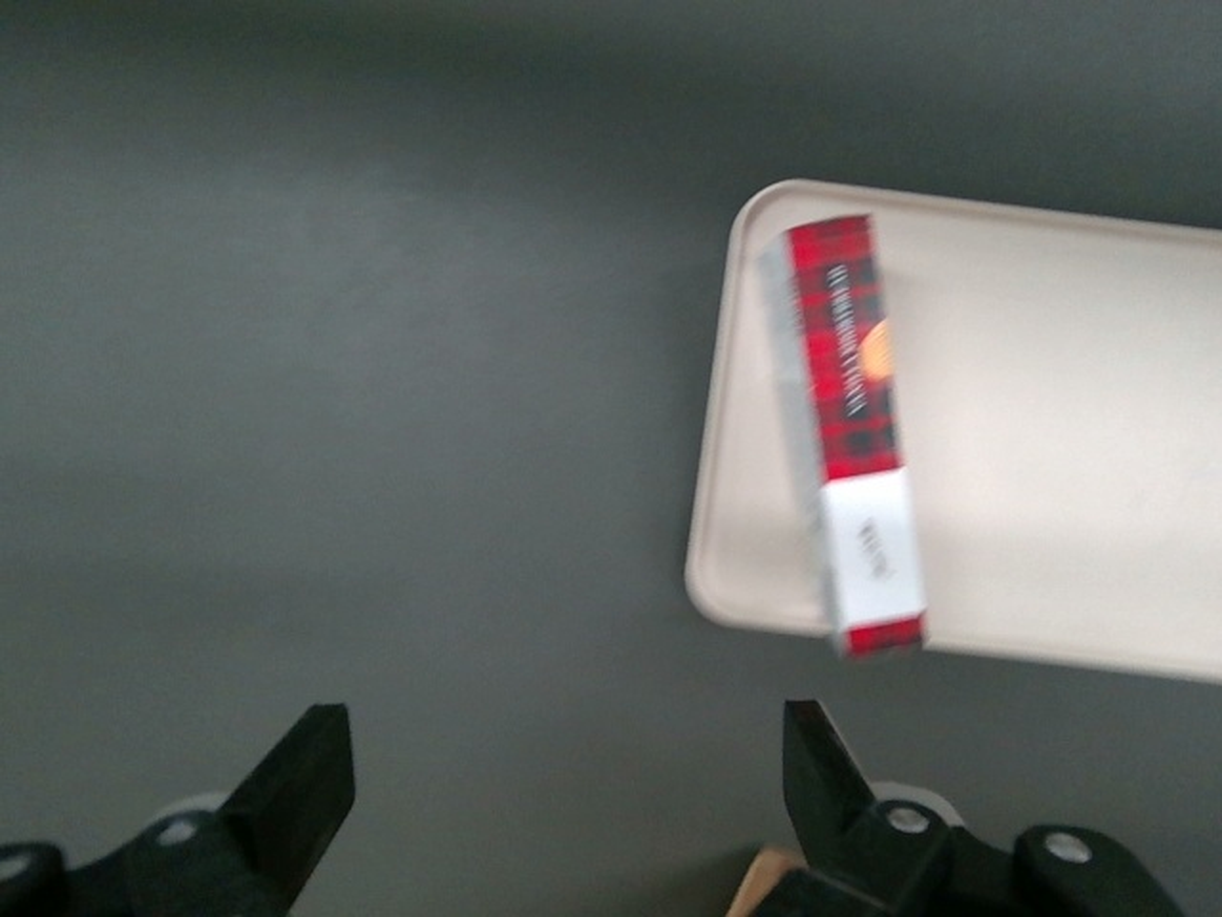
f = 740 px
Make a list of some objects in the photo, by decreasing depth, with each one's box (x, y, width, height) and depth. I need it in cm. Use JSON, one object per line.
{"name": "beige tray", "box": [687, 181, 535, 499], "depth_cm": 44.4}
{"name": "red plaid box", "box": [762, 216, 164, 439], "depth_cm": 39.4}

